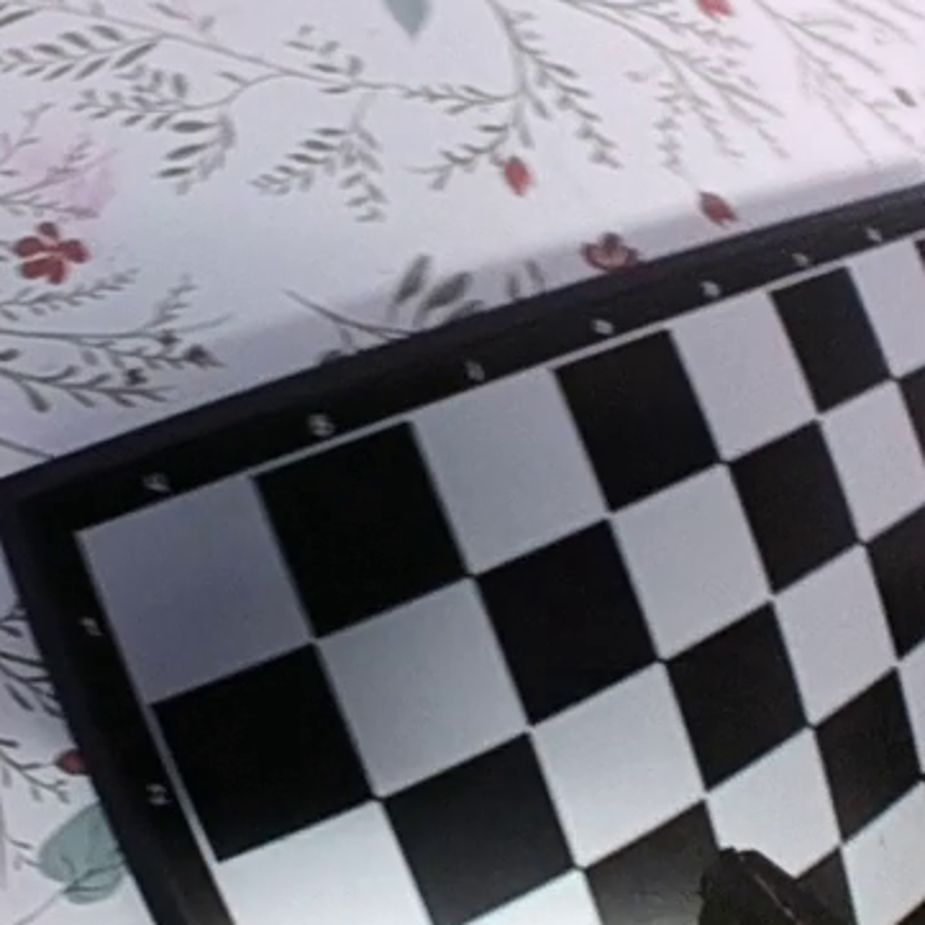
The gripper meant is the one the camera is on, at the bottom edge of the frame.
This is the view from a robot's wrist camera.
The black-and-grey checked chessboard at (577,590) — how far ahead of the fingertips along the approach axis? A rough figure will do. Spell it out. eight centimetres
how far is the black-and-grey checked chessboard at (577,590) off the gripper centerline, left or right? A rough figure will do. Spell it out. five centimetres to the right
